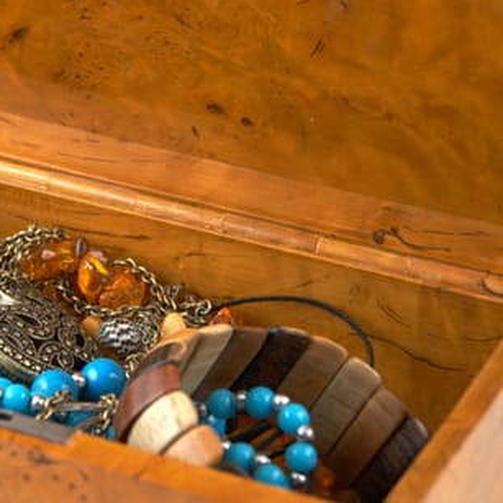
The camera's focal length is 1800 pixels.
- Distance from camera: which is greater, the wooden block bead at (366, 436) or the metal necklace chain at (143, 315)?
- The metal necklace chain
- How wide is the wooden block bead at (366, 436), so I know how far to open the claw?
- 10 mm
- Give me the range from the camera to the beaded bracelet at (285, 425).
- 457 mm
